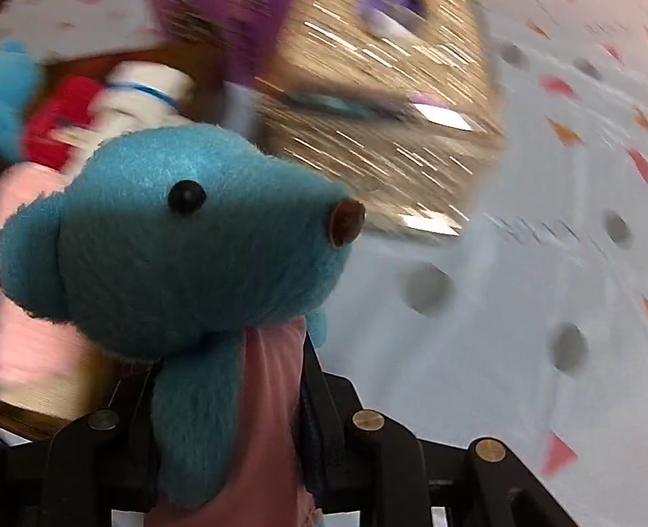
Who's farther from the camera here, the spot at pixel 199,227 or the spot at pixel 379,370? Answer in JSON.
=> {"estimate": "spot at pixel 379,370"}
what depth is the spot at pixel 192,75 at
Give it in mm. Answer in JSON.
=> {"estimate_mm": 245}
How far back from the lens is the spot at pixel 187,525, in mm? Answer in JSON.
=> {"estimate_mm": 72}
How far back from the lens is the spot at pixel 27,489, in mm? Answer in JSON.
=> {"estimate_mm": 57}
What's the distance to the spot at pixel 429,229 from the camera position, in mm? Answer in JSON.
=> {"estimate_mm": 229}
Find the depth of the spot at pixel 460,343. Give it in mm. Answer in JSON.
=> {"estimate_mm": 218}
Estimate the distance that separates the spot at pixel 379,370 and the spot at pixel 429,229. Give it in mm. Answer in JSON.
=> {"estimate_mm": 81}
